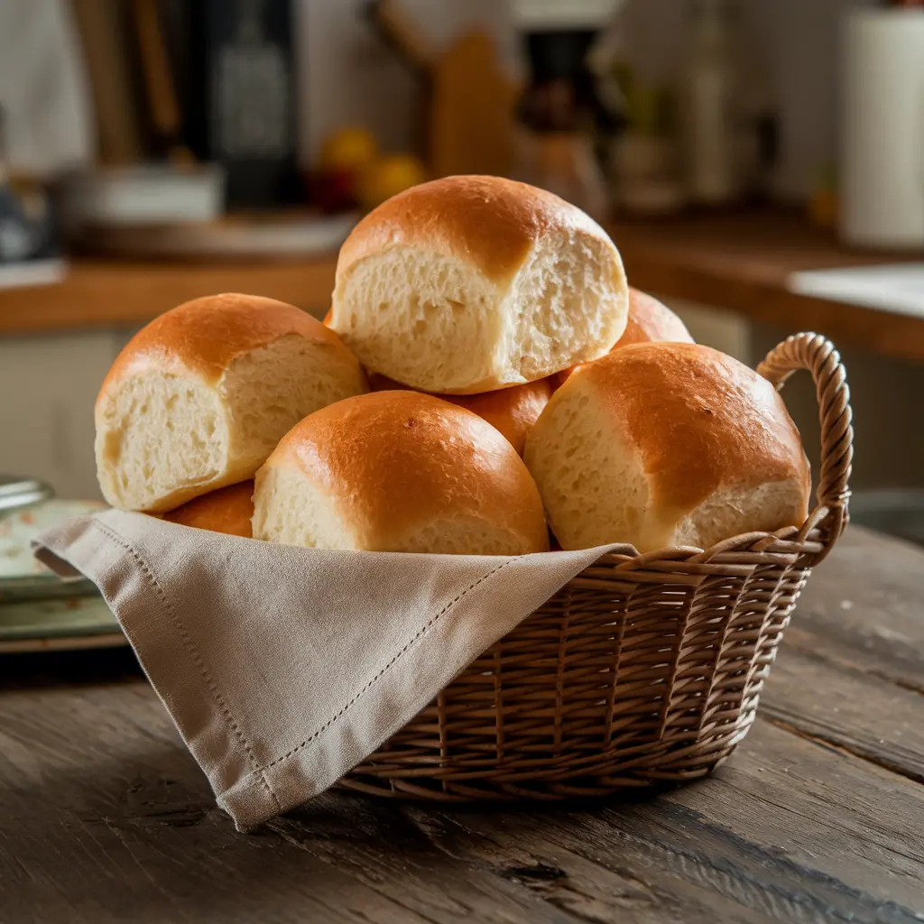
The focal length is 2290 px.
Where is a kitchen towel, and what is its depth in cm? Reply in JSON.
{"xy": [297, 640], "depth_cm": 63.6}
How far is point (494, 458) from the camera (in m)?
0.641
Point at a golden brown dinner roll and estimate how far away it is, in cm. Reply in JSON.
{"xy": [477, 287], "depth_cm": 68.4}
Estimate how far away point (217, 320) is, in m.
0.691
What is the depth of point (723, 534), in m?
0.649
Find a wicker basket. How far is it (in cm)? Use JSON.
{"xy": [630, 655], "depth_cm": 64.3}
